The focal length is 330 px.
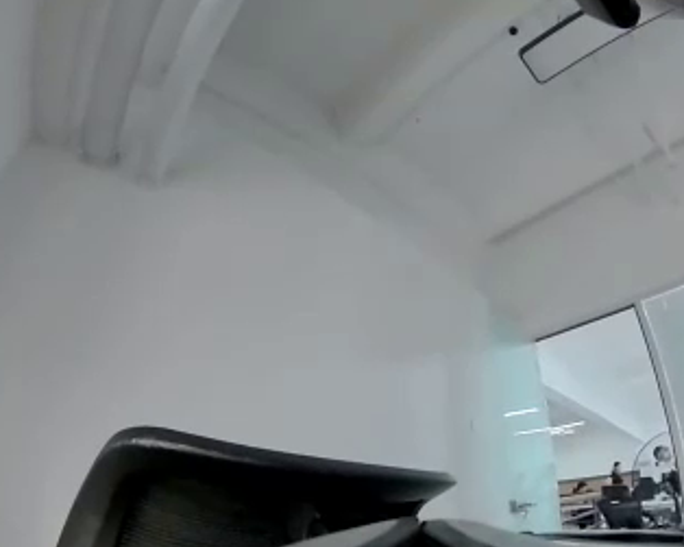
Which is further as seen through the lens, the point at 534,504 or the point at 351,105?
the point at 351,105

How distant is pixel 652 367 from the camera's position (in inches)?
61.53

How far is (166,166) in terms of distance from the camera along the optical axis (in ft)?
4.791

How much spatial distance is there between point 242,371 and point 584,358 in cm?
251.5

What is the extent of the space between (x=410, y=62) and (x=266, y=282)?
1.792 metres

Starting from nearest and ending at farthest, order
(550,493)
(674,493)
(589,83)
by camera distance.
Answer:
1. (674,493)
2. (550,493)
3. (589,83)

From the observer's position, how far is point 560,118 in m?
2.187

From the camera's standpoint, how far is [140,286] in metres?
1.146

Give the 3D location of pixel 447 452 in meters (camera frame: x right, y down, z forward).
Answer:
(0.527, 0.916, 1.462)

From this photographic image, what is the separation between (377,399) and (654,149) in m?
3.016

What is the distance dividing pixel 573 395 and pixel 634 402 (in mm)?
503

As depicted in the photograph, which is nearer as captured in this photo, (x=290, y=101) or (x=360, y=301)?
(x=360, y=301)

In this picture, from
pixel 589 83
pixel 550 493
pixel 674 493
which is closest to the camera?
pixel 674 493

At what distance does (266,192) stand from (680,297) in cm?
275.7

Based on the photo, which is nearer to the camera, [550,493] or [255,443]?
[255,443]

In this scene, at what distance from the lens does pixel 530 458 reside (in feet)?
5.690

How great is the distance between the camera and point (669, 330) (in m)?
1.560

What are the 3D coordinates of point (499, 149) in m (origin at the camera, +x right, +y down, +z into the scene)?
(1.215, -1.068, 2.508)

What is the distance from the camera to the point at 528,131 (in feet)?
7.686

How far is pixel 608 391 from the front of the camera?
1.882 m

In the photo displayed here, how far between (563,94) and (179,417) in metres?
2.980

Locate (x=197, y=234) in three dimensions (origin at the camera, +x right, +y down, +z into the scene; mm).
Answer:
(-589, -173, 1384)

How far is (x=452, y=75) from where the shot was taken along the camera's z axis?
7.149 feet
